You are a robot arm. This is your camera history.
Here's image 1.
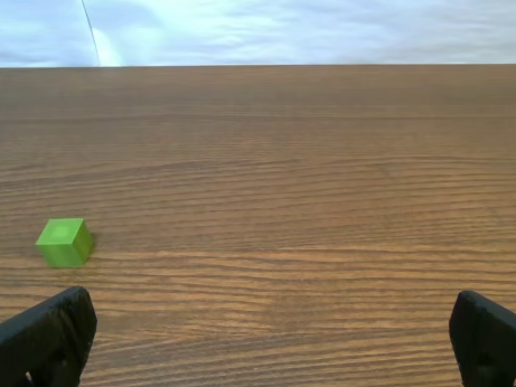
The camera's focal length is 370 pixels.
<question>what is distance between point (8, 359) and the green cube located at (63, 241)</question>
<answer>Approximately 223 millimetres.</answer>
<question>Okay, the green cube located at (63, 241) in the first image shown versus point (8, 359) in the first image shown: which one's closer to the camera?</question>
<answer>Point (8, 359) in the first image shown.</answer>
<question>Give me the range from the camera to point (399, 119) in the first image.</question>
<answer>Approximately 450 millimetres.</answer>
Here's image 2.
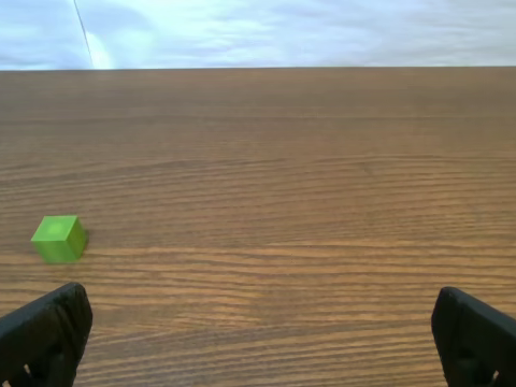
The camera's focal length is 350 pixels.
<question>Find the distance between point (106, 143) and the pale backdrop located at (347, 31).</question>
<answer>Approximately 404 millimetres.</answer>
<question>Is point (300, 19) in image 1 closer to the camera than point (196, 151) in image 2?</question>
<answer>No.</answer>
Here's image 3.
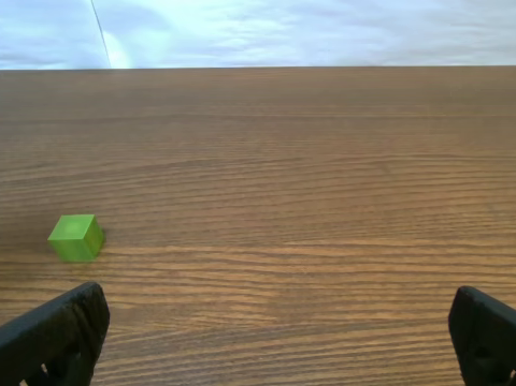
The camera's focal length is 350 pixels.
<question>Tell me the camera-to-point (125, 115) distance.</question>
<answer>Approximately 467 millimetres.</answer>
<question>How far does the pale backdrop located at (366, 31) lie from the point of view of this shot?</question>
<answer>Approximately 550 millimetres.</answer>
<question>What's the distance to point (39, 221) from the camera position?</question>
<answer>Approximately 321 millimetres.</answer>
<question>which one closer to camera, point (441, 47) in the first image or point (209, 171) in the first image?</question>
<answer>Point (209, 171) in the first image.</answer>
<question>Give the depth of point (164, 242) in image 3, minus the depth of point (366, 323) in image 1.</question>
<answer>56 millimetres.</answer>
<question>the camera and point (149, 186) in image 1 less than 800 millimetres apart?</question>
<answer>Yes.</answer>
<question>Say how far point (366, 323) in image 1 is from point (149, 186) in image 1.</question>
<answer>Approximately 231 millimetres.</answer>
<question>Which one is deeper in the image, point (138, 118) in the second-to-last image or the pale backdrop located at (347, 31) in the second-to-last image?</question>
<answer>The pale backdrop located at (347, 31) in the second-to-last image.</answer>
